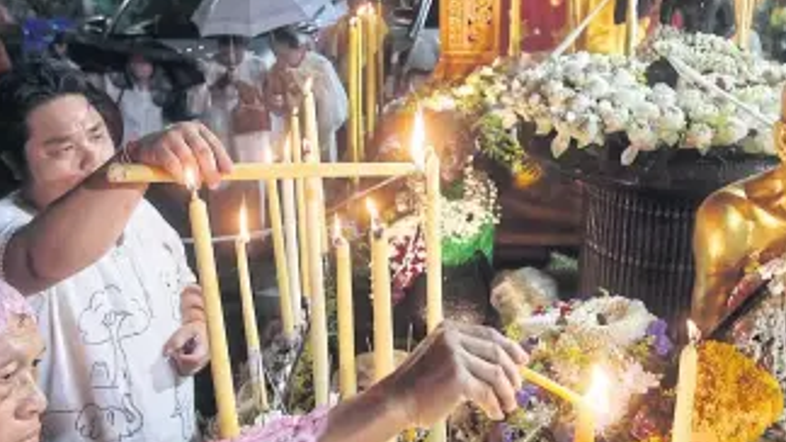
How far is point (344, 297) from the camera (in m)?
1.462
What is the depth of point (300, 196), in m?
1.812
